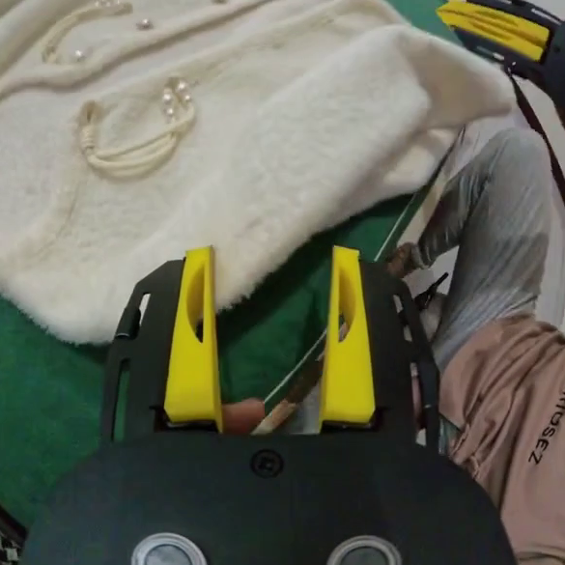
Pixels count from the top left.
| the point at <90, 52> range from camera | 148 mm |
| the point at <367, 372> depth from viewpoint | 75 mm |
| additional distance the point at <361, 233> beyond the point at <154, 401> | 154 mm |
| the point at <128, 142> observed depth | 172 mm |
